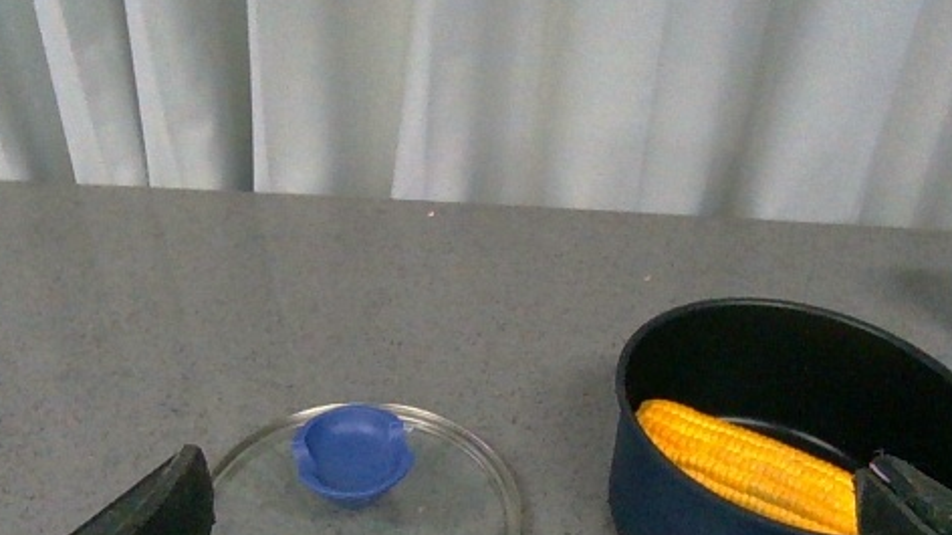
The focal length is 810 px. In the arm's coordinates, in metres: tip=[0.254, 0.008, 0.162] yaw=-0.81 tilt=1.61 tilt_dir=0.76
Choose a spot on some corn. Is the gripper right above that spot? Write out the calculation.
Corn: pixel (779, 481)
Where the gripper would land: below the picture
Offset right in the picture ≈ 0.147 m
Offset up in the picture ≈ 0.207 m
Picture right, in the arm's axes = (cos(yaw), sin(yaw)) = (cos(-0.81), sin(-0.81)) = (0.689, -0.724)
Picture up, in the arm's axes = (-sin(yaw), cos(yaw)) = (0.724, 0.689)
Move = offset right * picture right + offset up * picture up = 0.147 * (0.689, -0.724) + 0.207 * (0.724, 0.689) = (0.251, 0.036) m
New position = tip + move = (0.254, 0.008) + (0.251, 0.036) = (0.505, 0.044) m
Distance to move = sqrt(0.251^2 + 0.036^2) = 0.254 m
Lined up (within 0.02 m)? 0.254 >= 0.02, so no
